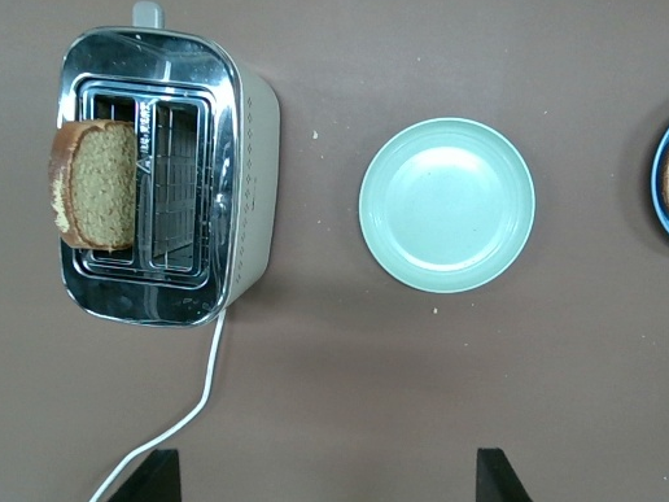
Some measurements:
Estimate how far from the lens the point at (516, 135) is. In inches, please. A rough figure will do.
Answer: 22 in or so.
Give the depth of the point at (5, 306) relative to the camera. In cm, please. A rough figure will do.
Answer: 66 cm, roughly.
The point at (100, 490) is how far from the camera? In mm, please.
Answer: 687 mm.
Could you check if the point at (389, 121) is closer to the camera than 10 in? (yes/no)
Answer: No.
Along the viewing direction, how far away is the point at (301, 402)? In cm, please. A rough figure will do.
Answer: Estimated at 64 cm.
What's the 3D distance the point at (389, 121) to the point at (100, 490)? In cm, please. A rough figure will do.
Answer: About 62 cm, straight-line.
